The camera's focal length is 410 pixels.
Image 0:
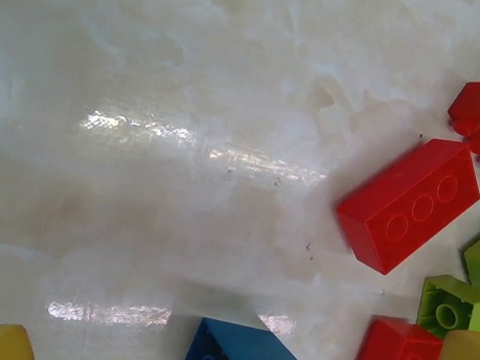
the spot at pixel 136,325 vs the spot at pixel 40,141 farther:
spot at pixel 136,325
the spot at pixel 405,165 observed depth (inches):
7.6
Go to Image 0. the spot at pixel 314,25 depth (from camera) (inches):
6.7
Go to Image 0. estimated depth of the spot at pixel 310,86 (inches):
6.9
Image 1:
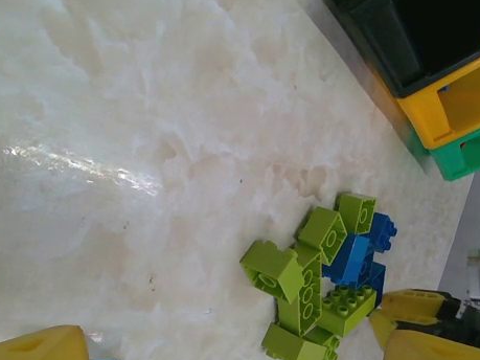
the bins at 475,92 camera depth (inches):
16.2
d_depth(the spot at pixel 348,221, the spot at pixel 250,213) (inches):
3.1
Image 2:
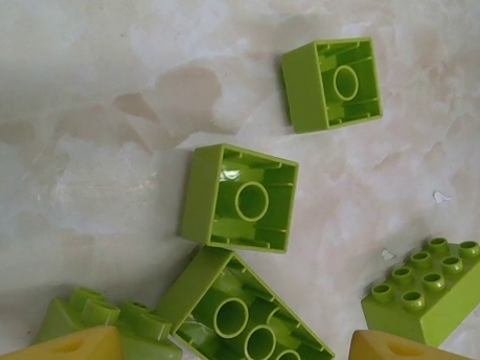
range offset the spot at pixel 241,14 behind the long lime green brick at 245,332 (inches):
1.0
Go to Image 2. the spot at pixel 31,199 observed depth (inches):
4.7
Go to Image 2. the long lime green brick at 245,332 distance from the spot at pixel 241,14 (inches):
4.6
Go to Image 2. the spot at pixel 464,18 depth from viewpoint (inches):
9.6
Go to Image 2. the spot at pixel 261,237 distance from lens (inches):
5.8
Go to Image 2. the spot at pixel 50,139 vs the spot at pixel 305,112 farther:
spot at pixel 305,112
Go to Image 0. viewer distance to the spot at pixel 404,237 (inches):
7.2
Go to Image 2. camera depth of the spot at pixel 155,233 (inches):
5.5
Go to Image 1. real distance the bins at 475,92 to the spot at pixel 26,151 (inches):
16.3
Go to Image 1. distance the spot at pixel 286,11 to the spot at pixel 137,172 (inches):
5.3
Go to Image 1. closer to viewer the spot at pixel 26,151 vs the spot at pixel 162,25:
spot at pixel 26,151
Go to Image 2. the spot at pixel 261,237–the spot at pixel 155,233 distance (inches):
1.5
